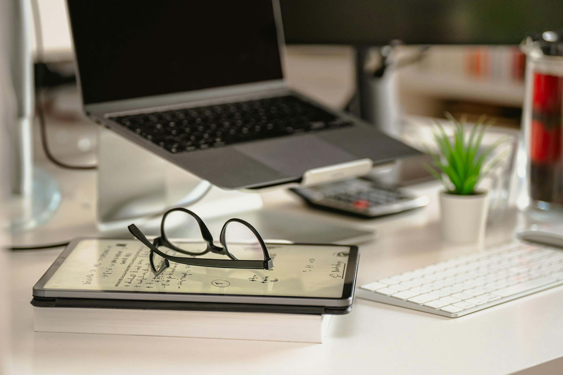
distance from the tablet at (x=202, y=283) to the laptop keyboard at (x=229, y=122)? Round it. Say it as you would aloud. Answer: Twenty-six centimetres
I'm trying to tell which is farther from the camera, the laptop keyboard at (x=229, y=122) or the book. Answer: The laptop keyboard
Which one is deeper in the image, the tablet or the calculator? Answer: The calculator
